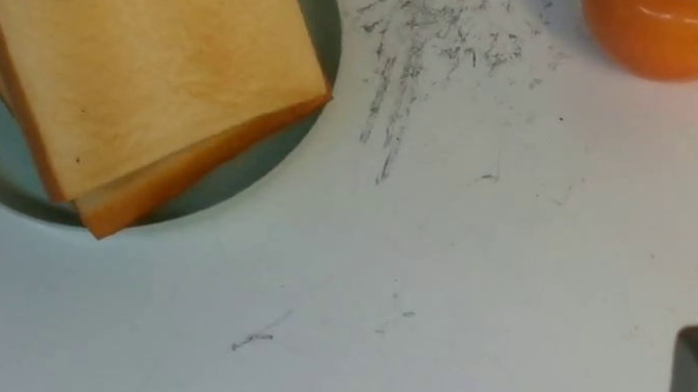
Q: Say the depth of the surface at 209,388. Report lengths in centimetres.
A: 37.3 centimetres.
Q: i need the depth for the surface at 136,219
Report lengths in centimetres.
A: 40.0 centimetres.
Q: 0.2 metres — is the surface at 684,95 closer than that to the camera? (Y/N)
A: N.
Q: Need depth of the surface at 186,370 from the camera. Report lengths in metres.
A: 0.378 metres.
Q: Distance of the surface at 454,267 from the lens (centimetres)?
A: 38.7 centimetres.
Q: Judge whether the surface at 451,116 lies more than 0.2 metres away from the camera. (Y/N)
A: Y.
